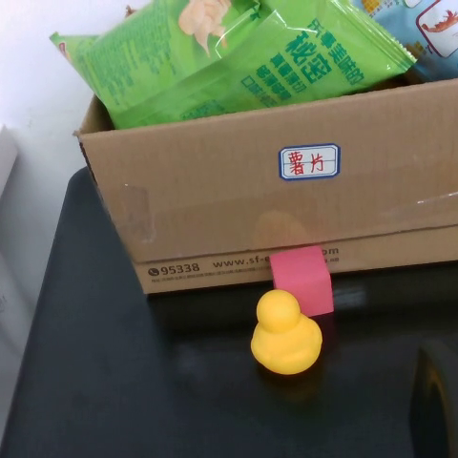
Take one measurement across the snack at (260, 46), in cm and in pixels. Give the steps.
Physical span ~ 18.9 cm
Edges: (81, 73), (382, 28)
Span in the image = sqrt((382 - 81)**2 + (73 - 28)**2) = 304 px
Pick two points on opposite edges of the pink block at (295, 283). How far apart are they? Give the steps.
Physical span ~ 3.7 cm
Edges: (275, 287), (330, 277)
Span in the image = sqrt((330 - 275)**2 + (287 - 277)**2) = 56 px
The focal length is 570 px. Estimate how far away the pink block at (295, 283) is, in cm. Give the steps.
Depth = focal length * physical span / span in the image = 570 * 3.7 / 56 = 37.7 cm
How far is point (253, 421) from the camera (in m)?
0.35
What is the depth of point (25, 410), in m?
0.39
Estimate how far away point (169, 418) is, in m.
0.36
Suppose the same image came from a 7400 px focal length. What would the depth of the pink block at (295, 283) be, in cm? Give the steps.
Depth = focal length * physical span / span in the image = 7400 * 3.7 / 56 = 488.9 cm
